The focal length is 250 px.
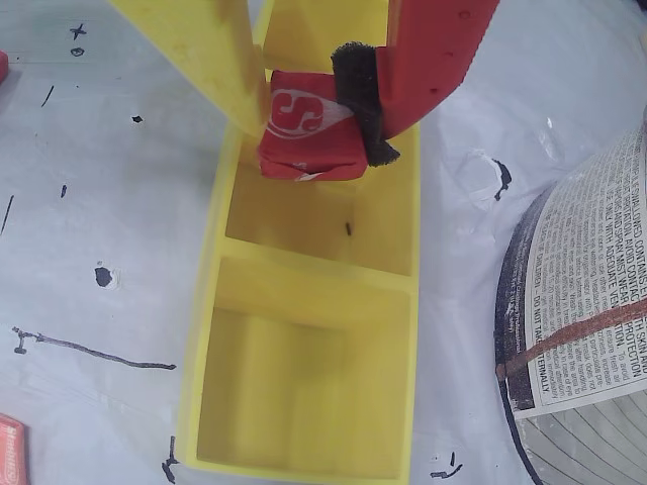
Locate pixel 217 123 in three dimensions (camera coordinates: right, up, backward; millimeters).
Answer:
(-94, 113, -236)

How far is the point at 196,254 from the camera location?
20.9 cm

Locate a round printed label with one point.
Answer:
(586,304)

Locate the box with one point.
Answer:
(304, 304)

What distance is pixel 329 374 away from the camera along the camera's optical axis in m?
0.207

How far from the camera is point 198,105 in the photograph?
237mm

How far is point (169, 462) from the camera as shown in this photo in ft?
0.577

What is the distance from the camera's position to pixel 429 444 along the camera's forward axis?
207 mm

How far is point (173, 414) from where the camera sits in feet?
0.598

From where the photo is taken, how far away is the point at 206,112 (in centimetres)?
23.7

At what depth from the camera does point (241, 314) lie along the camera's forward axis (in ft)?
0.663
